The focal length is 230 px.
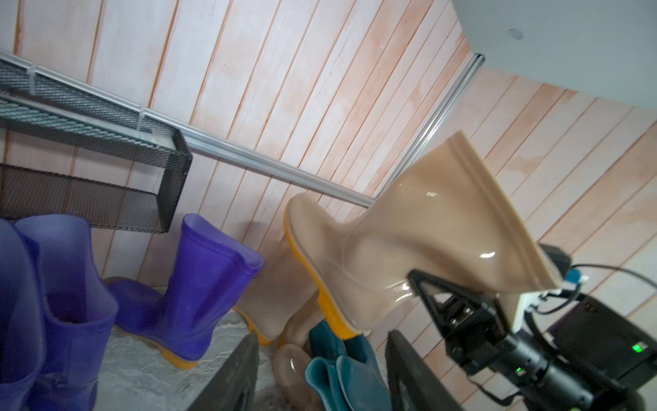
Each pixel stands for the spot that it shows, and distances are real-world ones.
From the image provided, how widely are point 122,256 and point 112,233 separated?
0.202ft

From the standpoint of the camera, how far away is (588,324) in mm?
234

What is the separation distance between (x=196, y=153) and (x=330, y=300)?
38.0 centimetres

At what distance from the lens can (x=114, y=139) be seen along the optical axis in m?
0.267

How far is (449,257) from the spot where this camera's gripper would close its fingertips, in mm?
196

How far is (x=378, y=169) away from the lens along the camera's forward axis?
2.742ft

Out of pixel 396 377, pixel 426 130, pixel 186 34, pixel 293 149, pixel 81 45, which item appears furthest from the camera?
pixel 426 130

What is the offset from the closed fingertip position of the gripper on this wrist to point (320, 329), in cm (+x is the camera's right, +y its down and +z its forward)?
(-0.5, 25.2, 52.9)

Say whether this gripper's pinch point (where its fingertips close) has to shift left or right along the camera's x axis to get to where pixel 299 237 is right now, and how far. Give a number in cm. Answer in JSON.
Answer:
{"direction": "left", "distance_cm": 3.3}

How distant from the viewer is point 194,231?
370mm

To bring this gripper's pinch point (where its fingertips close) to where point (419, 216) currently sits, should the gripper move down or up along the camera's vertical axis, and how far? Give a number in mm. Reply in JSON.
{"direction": "up", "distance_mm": 44}

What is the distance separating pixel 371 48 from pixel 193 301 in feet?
2.107

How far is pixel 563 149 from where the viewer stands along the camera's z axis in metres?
0.617

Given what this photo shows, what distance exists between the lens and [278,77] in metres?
0.486

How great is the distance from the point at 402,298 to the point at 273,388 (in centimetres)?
40.7

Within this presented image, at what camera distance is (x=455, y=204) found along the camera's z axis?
0.236 metres

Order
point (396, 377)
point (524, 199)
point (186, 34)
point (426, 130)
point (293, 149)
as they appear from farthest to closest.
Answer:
point (426, 130)
point (524, 199)
point (293, 149)
point (186, 34)
point (396, 377)

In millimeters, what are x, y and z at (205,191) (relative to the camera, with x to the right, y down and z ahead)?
(-265, -40, 521)

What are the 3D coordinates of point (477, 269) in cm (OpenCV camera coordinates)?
(15.4, 5.5, 22.8)

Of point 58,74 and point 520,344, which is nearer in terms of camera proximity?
point 520,344

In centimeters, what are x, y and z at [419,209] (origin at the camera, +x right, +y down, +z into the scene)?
(10.5, -0.1, 25.0)

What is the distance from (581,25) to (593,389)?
0.585 meters

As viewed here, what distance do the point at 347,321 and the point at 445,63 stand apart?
2.635ft

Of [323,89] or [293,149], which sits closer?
[323,89]

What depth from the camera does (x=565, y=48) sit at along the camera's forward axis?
0.506m

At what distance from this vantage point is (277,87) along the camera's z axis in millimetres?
496
